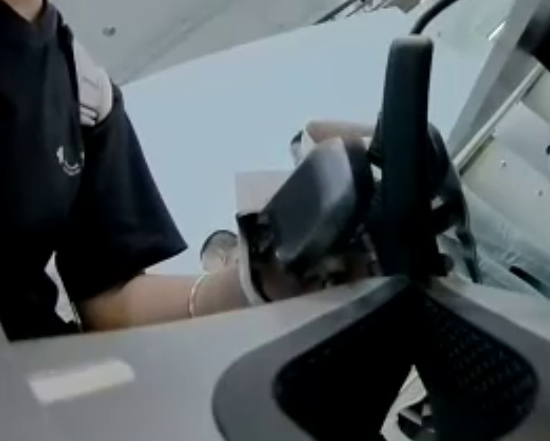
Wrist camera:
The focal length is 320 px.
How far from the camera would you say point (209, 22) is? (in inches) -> 216.7
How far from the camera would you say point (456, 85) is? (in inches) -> 69.4
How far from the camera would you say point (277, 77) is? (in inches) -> 85.9
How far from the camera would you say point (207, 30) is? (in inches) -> 223.3
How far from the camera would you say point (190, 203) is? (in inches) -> 84.9
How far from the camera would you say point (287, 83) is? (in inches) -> 84.6
